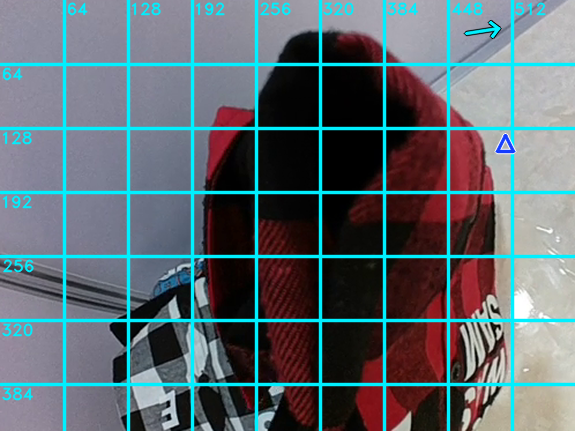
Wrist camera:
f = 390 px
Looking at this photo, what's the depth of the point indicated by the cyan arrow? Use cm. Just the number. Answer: 40
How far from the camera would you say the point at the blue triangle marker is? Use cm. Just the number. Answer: 37
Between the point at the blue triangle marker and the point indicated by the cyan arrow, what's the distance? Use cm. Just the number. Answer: 17
